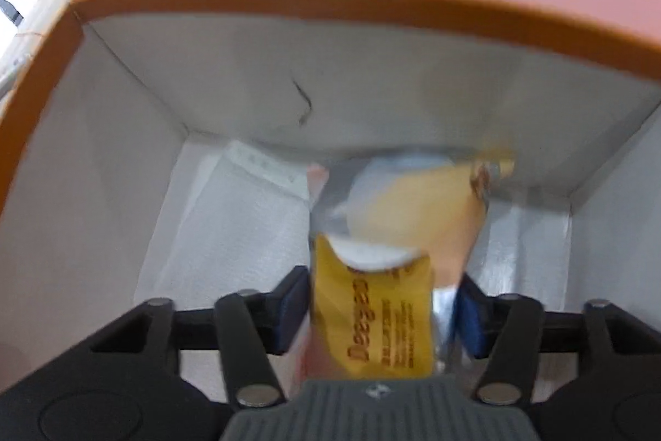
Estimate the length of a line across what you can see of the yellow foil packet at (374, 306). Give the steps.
True size ≈ 3.1 cm
Edges: (313, 306), (431, 306)
Size in the image = 431 - 313 = 118 px
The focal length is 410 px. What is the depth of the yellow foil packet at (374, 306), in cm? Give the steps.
Distance = focal length × true size / size in the image = 410 × 3.1 / 118 = 10.8 cm
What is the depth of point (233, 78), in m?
0.148
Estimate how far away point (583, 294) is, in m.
0.150
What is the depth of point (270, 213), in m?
0.186
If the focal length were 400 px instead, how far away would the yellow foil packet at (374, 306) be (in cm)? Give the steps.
Distance = focal length × true size / size in the image = 400 × 3.1 / 118 = 10.5 cm
